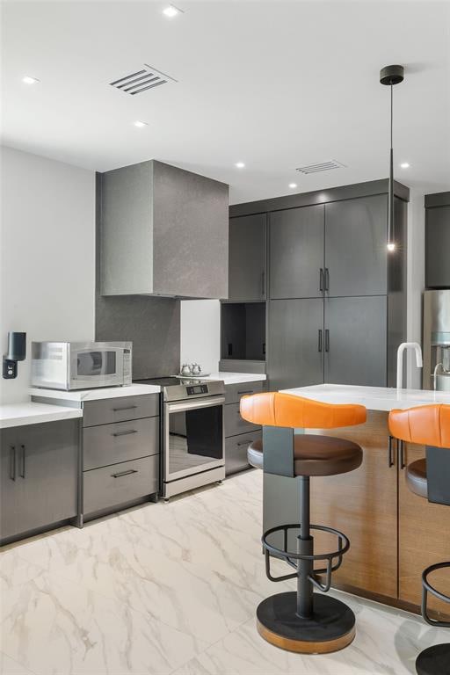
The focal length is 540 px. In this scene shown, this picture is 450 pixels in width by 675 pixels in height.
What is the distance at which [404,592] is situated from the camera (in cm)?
235

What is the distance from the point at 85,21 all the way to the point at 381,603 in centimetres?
280

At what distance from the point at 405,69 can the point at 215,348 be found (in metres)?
3.45

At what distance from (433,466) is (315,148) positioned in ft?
8.47

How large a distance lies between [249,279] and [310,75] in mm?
2823

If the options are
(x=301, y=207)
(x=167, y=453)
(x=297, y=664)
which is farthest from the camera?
(x=301, y=207)

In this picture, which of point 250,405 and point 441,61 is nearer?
point 250,405

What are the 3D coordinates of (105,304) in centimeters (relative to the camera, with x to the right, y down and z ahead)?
(-95, -26, 434)

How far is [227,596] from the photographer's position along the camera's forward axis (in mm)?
2539

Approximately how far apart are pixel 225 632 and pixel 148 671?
0.38 m

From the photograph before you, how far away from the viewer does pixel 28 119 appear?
10.6 feet

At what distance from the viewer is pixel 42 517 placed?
328 centimetres

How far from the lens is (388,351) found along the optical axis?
4512 mm

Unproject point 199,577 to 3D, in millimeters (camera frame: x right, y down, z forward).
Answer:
(-131, 1215, 2744)

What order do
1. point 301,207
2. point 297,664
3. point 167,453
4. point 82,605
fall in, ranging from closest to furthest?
point 297,664, point 82,605, point 167,453, point 301,207

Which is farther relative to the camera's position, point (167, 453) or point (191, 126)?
point (167, 453)

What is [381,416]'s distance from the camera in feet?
7.97

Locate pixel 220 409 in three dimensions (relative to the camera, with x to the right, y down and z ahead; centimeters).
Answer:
(-4, 59, 449)

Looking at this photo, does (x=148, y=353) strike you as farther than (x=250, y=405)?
Yes

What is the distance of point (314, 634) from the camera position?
7.05 ft

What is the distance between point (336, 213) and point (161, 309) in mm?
1767

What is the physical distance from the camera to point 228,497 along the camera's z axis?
161 inches

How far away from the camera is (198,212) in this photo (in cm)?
438
